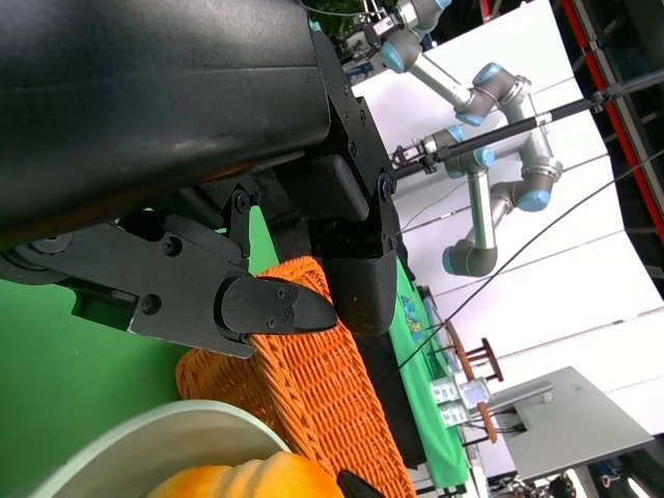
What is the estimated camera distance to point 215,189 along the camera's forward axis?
13.7cm

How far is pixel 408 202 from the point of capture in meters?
1.94

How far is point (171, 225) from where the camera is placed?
10.5cm

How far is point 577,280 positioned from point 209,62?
7.135 ft

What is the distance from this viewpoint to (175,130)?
2.68 inches

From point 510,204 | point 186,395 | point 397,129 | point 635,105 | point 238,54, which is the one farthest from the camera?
point 635,105

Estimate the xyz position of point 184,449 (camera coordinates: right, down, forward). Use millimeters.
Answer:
(-59, 76, 153)

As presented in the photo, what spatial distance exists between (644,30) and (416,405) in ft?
11.41

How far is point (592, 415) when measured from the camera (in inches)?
47.97

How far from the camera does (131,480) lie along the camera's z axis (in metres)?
0.14

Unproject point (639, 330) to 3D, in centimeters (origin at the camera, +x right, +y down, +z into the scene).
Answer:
(142.9, 38.2, 190.4)

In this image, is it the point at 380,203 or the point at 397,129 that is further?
the point at 397,129

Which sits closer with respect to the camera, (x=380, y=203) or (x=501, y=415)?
(x=380, y=203)

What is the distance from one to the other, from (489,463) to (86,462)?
245.1cm

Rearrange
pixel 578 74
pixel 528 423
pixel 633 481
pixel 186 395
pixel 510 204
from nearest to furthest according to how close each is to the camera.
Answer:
1. pixel 186 395
2. pixel 528 423
3. pixel 510 204
4. pixel 578 74
5. pixel 633 481

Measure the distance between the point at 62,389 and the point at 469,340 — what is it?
2041mm

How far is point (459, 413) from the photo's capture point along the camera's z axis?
923 millimetres

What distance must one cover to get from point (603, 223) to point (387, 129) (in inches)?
42.70

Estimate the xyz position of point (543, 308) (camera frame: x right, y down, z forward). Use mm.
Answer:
(988, 283, 1952)

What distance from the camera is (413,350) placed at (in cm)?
90.6

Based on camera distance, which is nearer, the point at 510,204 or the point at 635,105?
the point at 510,204

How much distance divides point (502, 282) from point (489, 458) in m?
0.95

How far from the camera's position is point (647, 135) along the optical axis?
3.36m
